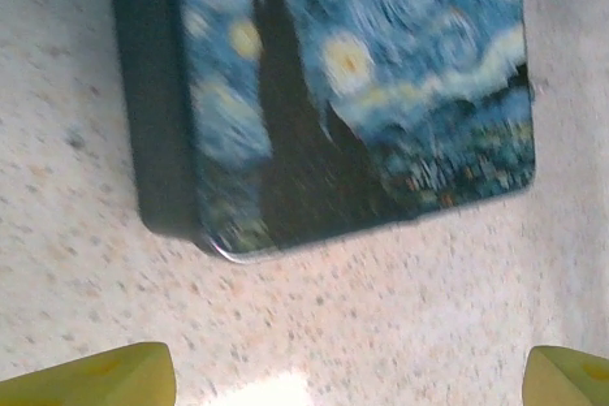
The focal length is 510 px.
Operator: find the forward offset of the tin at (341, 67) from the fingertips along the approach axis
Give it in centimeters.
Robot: 11.0 cm.
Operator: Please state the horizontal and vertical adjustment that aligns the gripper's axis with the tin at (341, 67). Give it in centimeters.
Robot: Left by 0.3 cm / up by 2.9 cm.
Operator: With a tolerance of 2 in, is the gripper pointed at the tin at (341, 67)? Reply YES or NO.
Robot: YES.
